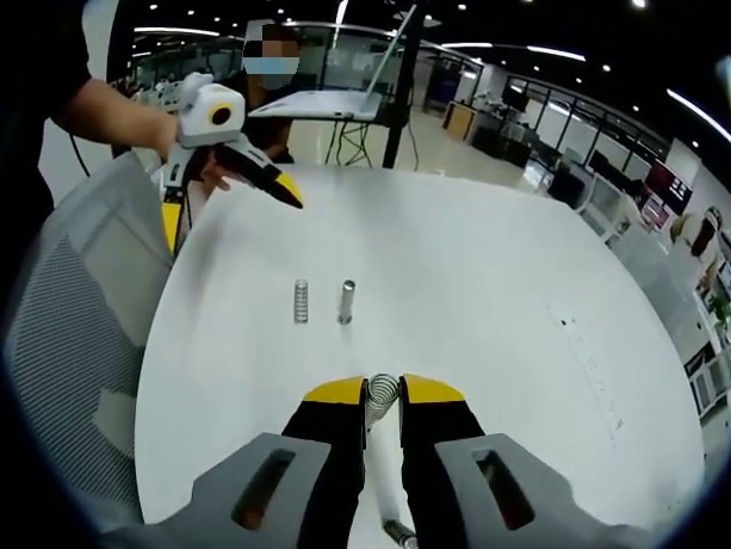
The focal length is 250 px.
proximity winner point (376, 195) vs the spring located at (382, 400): spring located at (382, 400)
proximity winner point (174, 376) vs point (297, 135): point (174, 376)
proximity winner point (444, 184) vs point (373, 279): point (373, 279)
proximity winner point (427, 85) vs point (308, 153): point (308, 153)
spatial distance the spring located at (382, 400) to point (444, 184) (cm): 59
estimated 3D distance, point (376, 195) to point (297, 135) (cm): 291
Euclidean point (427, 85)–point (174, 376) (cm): 629
